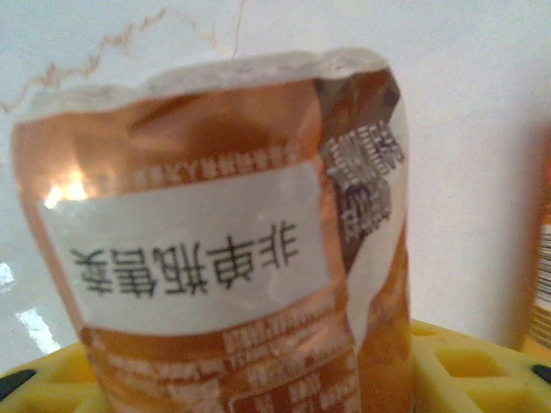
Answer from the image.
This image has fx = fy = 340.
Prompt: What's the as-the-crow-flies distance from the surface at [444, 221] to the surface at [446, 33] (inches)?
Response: 3.0 in

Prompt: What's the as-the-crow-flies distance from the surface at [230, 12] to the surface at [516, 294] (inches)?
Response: 6.6 in

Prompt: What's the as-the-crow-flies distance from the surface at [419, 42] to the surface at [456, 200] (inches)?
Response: 2.6 in

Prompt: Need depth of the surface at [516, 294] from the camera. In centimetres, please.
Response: 15.2 cm

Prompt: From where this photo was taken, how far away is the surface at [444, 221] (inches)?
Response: 5.5 in

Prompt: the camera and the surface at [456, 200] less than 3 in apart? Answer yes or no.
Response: no

